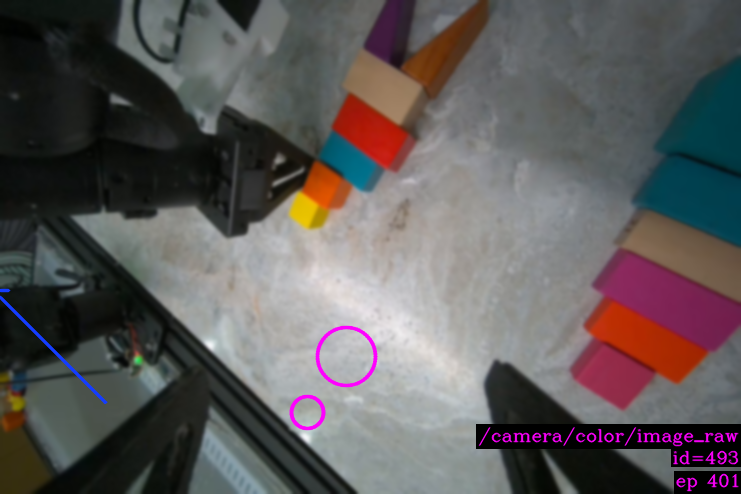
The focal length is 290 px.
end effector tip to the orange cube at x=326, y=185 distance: 17 centimetres.
